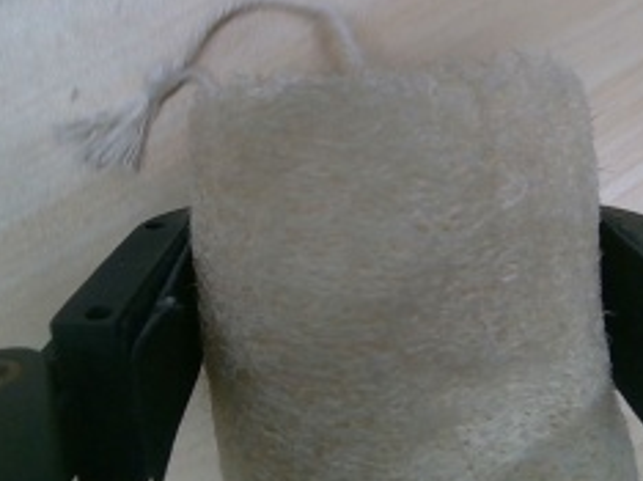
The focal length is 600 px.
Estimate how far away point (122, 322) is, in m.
0.067
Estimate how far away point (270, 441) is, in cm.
7.6
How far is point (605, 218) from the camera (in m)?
0.091
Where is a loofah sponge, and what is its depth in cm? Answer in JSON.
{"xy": [397, 303], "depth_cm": 7.2}
